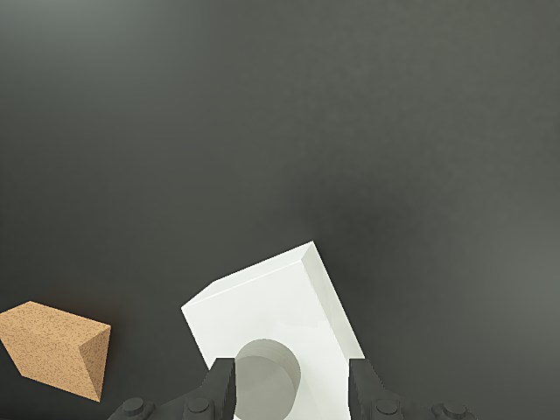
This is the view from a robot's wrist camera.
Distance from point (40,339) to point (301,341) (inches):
5.0 inches
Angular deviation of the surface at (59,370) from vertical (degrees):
60 degrees
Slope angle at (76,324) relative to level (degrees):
90 degrees
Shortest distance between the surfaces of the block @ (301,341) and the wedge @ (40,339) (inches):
2.4 inches
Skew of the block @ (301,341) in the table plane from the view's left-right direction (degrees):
65 degrees
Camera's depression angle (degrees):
77 degrees
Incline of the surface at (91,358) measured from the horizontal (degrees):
90 degrees
